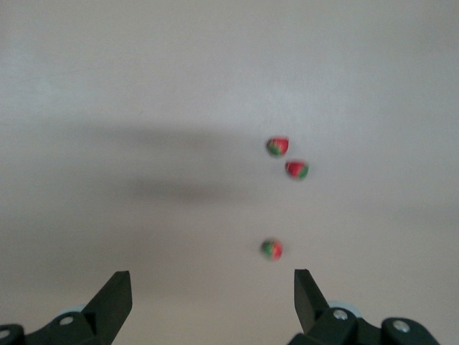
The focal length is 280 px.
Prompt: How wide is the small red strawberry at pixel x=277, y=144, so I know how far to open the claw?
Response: 0.034 metres

